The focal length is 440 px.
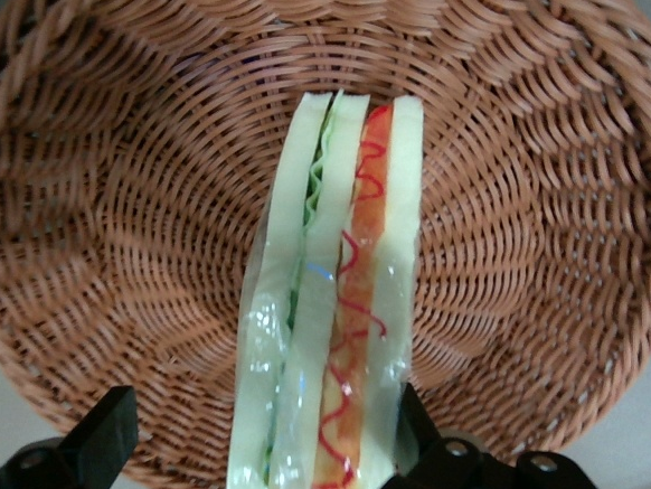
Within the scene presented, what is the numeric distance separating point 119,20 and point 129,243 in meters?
0.103

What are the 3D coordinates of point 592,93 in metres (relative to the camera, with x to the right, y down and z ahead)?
(0.092, -0.052, 0.151)

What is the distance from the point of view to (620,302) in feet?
0.607

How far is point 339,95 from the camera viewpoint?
165mm

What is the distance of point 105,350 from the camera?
0.223 meters

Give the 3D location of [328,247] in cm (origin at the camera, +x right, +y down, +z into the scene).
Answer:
(0.1, 0.1, 14.5)

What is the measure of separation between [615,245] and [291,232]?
0.456 ft

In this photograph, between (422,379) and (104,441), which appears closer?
(104,441)

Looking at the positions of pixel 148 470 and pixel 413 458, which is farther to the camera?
pixel 148 470

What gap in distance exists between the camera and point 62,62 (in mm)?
141

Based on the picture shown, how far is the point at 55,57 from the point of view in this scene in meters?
0.137

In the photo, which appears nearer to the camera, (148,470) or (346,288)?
(346,288)

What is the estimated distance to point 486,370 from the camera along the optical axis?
0.796ft

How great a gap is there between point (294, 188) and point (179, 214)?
7.6cm

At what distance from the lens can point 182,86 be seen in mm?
177

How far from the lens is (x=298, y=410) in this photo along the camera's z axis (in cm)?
12.9

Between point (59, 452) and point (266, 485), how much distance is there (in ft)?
0.183

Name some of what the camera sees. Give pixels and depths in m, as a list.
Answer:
- woven basket wall [125, 199]: 0.199 m
